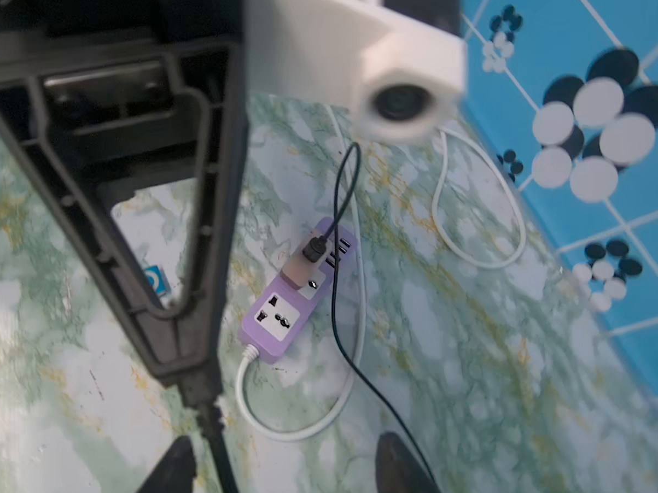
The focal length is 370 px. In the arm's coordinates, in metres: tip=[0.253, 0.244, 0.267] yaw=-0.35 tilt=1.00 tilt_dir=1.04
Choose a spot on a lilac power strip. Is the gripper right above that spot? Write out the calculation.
Lilac power strip: pixel (275, 320)
Going straight down, the gripper lands at: (193, 465)
Offset right in the image ≈ 0.062 m
Offset up in the image ≈ 0.115 m
Image right, in the arm's axes = (cos(yaw), sin(yaw)) = (cos(-0.35), sin(-0.35)) = (0.939, -0.343)
Image up, in the arm's axes = (-sin(yaw), cos(yaw)) = (0.343, 0.939)
Move = offset right · image right + offset up · image up = 0.062 · (0.939, -0.343) + 0.115 · (0.343, 0.939) = (0.098, 0.087) m
Target = tip + move = (0.253, 0.244) + (0.098, 0.087) = (0.351, 0.331) m
Length of the move = √(0.098² + 0.087²) = 0.131 m
Lined up (within 0.02 m)? 0.131 ≥ 0.02, so no
